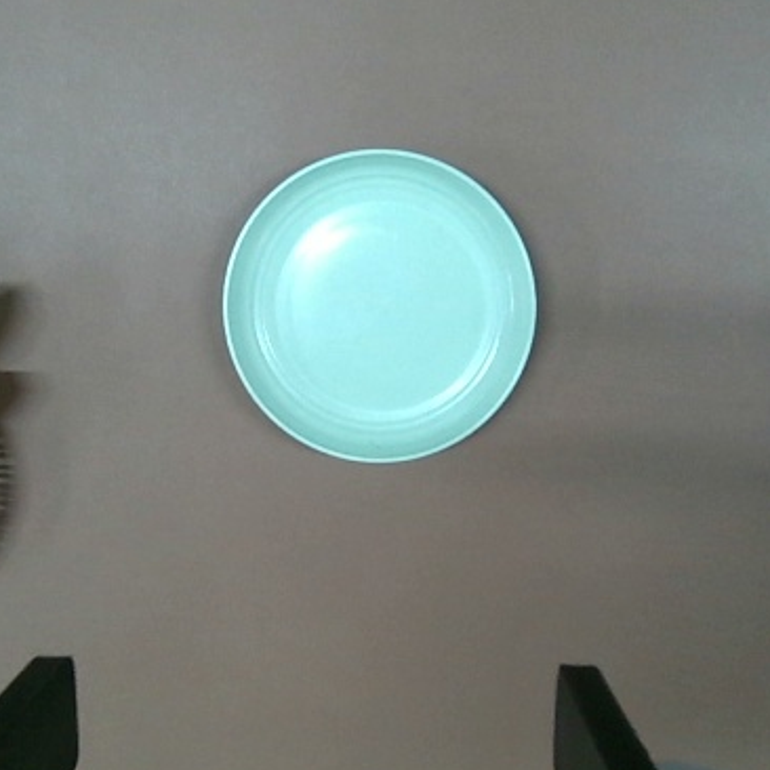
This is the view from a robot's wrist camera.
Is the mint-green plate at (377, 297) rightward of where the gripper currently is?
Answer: yes
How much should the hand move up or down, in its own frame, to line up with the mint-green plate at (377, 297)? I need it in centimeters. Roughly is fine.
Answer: up: 10 centimeters
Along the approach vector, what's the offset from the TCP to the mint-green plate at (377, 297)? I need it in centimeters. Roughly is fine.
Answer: ~38 centimeters
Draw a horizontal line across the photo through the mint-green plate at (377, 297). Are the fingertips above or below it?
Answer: below
